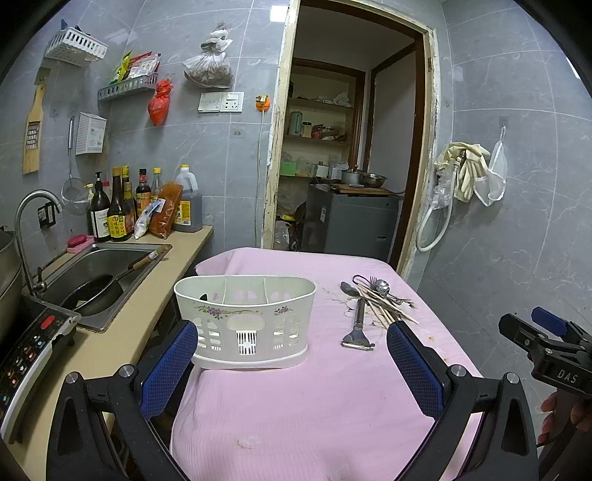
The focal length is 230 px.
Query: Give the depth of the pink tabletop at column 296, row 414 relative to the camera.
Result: 24.0 centimeters
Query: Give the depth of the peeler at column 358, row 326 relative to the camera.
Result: 41.3 centimeters
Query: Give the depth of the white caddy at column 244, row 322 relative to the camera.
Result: 26.5 centimeters
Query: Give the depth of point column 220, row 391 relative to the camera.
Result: 25.9 centimeters
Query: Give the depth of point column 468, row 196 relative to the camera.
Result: 71.1 centimeters
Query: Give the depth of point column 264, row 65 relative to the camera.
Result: 64.0 centimeters
